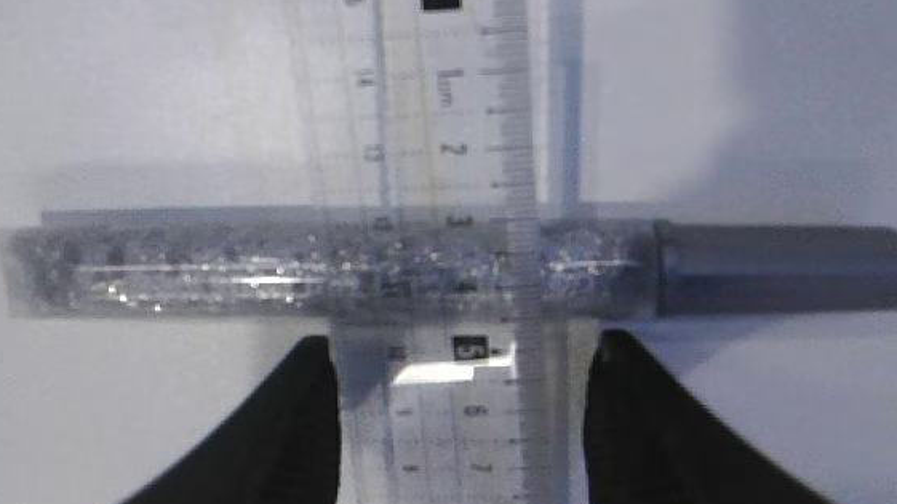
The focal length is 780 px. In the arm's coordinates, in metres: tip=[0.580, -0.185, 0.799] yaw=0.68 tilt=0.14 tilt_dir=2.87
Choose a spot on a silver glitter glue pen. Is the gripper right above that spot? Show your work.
Silver glitter glue pen: at (320, 269)
Spot straight below the gripper: (459, 354)
Error right in the image ≈ -0.021 m
Error up in the image ≈ 0.013 m
Image right, in the arm's axes = (cos(yaw), sin(yaw)) = (cos(0.68), sin(0.68)) = (0.778, 0.629)
Image up, in the arm's axes = (-sin(yaw), cos(yaw)) = (-0.629, 0.778)
Move = error right × image right + error up × image up = -0.021 × (0.778, 0.629) + 0.013 × (-0.629, 0.778) = (-0.025, -0.003) m
Goal = tip + move = (0.580, -0.185) + (-0.025, -0.003) = (0.555, -0.188) m
Length of the move = √((-0.025)² + (-0.003)²) = 0.025 m
Lined up (within 0.02 m)? 0.025 ≥ 0.02, so no
